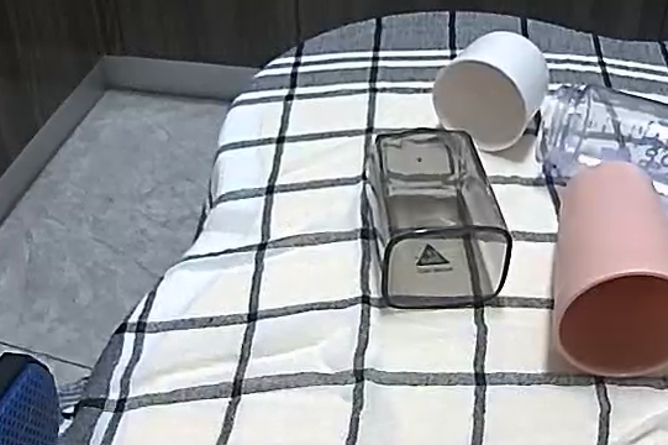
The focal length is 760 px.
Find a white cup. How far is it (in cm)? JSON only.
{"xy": [490, 89], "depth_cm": 49.0}
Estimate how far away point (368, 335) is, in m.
0.387
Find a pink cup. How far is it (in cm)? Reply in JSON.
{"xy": [627, 300], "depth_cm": 35.6}
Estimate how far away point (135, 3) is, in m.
1.298
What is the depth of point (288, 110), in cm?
55.3
